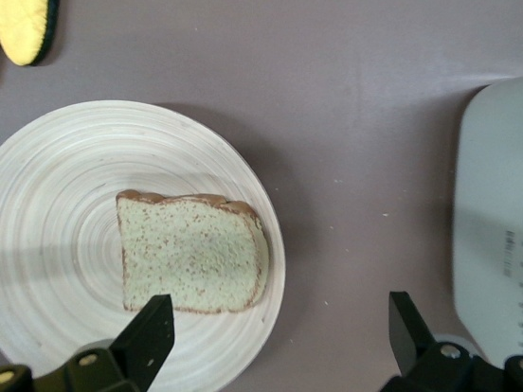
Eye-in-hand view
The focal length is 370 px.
My fingers reach the plate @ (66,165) once I move 21.5 cm left, 3.9 cm up and 19.0 cm forward.
Ignoring sideways offset, the bread is ahead of the fingertips along the gripper's axis by 17.0 cm.
In the photo, the bread is found to the left of the gripper.
